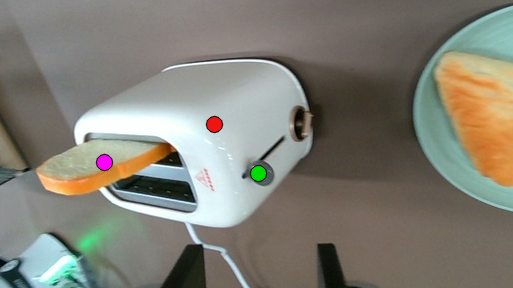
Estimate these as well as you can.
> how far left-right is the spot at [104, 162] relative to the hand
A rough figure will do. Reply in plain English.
Estimate: 152 millimetres to the left.
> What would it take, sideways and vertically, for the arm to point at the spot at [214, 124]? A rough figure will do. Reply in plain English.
Translate 52 millimetres to the left and 32 millimetres up.
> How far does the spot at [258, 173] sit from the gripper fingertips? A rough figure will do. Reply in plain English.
About 163 millimetres straight-line.
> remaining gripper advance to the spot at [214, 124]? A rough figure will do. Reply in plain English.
It's 168 millimetres.
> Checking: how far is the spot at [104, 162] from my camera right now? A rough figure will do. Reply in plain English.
Roughly 328 millimetres from the viewpoint.
